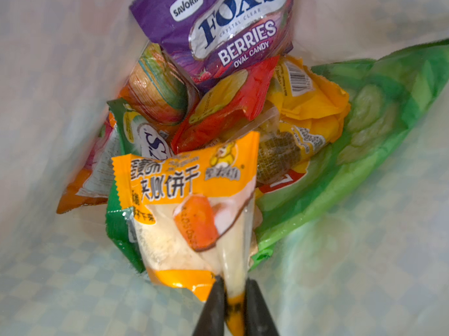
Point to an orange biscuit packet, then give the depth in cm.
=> [191, 197], 9.6 cm
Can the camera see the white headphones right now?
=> No.
